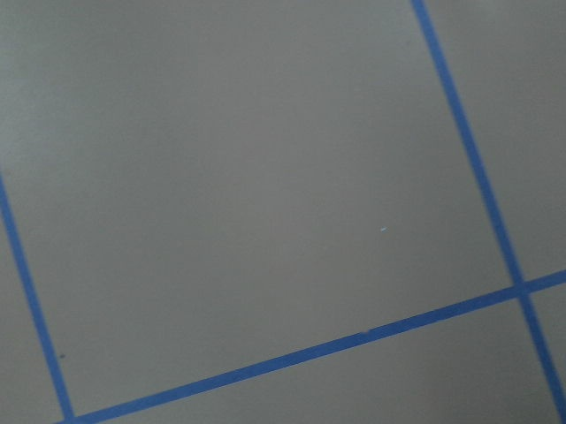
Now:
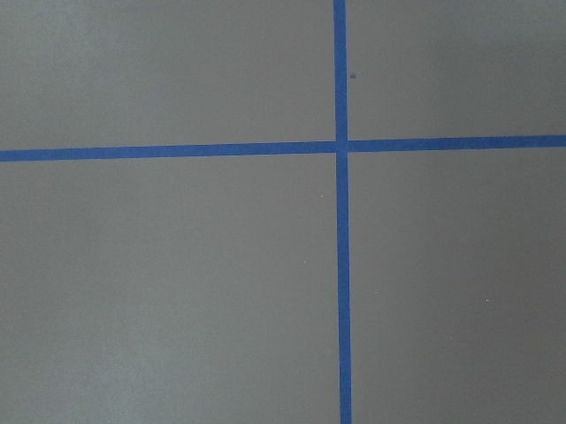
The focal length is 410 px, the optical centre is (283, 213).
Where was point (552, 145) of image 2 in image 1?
[304, 360]
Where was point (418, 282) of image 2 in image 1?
out of view
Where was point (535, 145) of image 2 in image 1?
[288, 364]
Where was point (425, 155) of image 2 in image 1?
[189, 396]
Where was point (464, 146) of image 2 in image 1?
[222, 380]
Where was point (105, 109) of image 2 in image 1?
out of view
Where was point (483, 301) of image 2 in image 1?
out of view
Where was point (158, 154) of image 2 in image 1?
out of view
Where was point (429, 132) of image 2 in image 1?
[186, 375]
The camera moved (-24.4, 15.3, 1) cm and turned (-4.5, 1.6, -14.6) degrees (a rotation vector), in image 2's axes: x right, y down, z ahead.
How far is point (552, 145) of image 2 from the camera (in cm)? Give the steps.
Same point in image 1: (304, 360)
Lens distortion: small
Without the rotation = (304, 360) rotated by (4.5, -1.6, 14.6) degrees = (259, 324)
Parallax in x = 259 - 552 = -293 px
Pixels from centre = 259 - 283 = -24 px
Depth = (focal length * move right - pixels from centre * move ahead) / parallax = (410 * (-24.4) - (-24) * 1) / (-293) = (-10004 - (-24)) / (-293) = -9980 / (-293) = 34.1 cm
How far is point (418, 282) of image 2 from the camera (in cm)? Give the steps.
Same point in image 1: out of view, so can't triangulate
Estimated depth ≈ 35.4 cm
